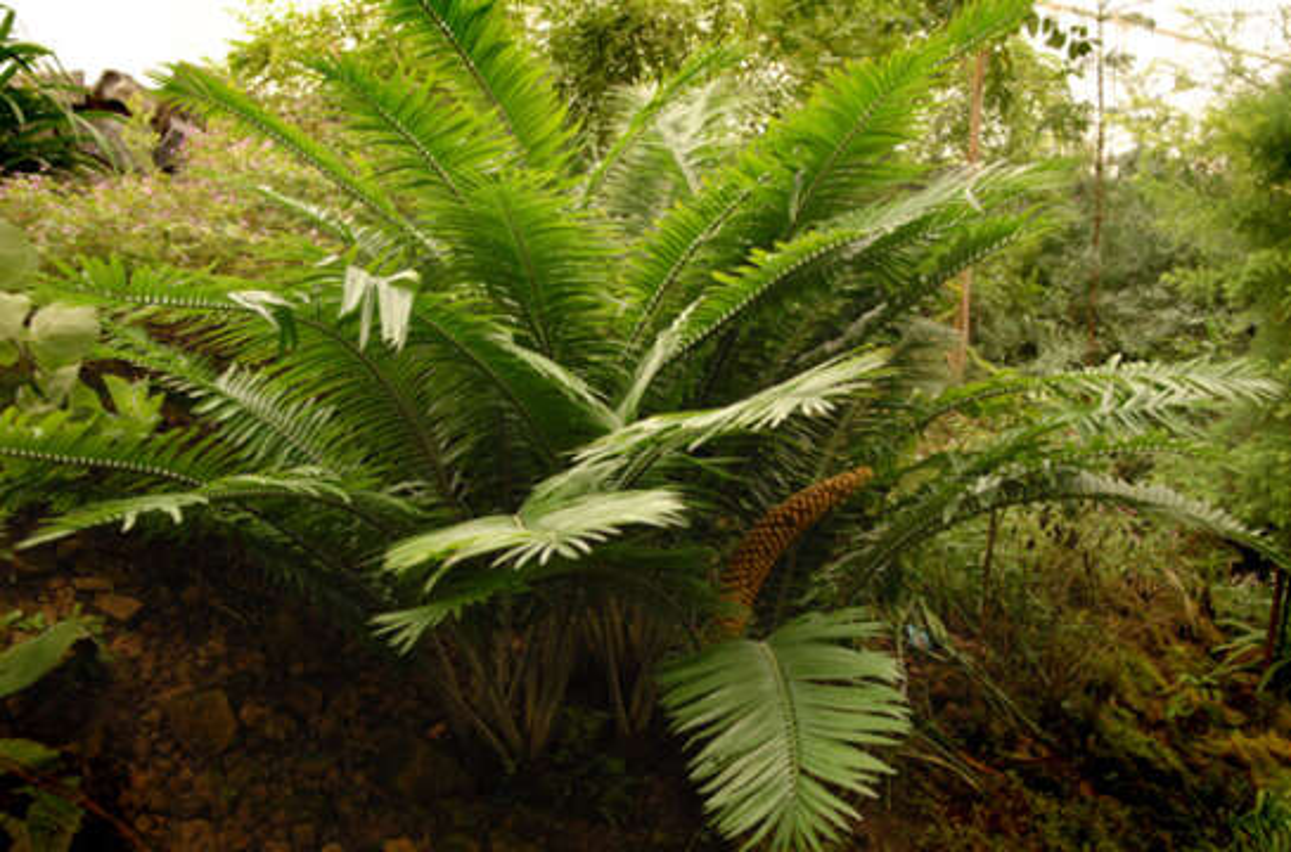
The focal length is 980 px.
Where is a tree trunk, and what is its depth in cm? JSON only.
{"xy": [970, 273], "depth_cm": 436.3}
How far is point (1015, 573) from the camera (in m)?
3.138
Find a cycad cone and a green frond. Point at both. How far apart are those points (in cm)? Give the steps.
Cycad cone: at (778, 543), depth ~ 196.9 cm
Green frond: at (851, 254), depth ~ 198.7 cm
Gap across the image ~ 60.1 cm
Depth gap = 198.7 - 196.9 = 1.8 cm
Total distance = sqrt(gap across the image**2 + depth gap**2) = sqrt(60.1**2 + 1.8**2) = 60.1 cm
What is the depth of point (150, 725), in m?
2.059
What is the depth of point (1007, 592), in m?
3.087
